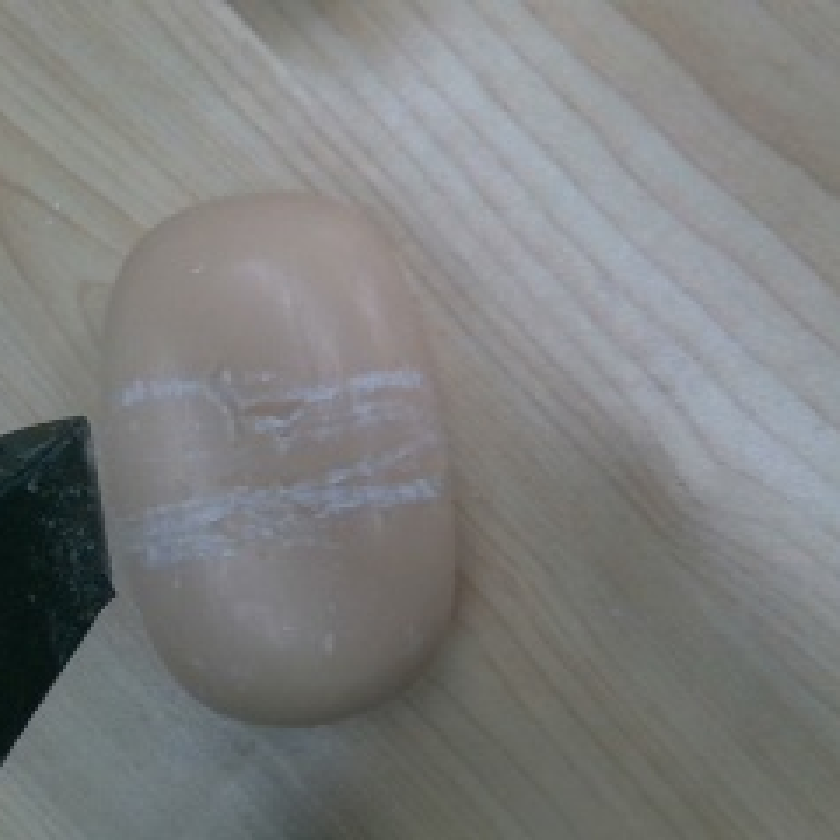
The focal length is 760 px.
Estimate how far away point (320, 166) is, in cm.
14.7
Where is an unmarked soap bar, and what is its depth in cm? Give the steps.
Pixel: (274, 456)
Edges: (242, 197), (304, 722)
Size in pixels = sqrt((304 - 242)**2 + (722 - 197)**2) = 529 px
True size ~ 8.8 cm
Distance = focal length * true size / size in pixels = 760 * 8.8 / 529 = 12.6 cm
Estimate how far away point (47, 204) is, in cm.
15.0
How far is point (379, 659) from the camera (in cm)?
12.3
